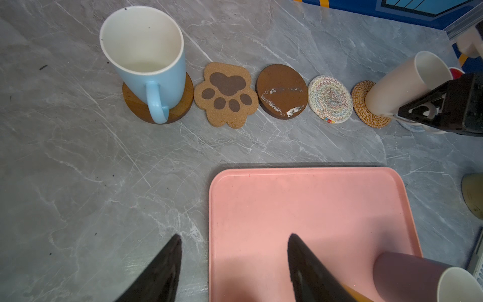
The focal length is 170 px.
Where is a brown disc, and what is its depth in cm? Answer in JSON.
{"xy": [282, 91], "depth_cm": 33.0}
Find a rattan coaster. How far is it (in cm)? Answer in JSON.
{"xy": [329, 96], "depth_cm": 35.9}
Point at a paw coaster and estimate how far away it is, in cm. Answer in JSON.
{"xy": [225, 96], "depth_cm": 30.9}
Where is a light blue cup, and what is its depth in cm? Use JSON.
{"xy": [139, 36], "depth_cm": 21.5}
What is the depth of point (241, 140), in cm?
30.2
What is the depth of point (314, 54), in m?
0.388
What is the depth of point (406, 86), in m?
0.291
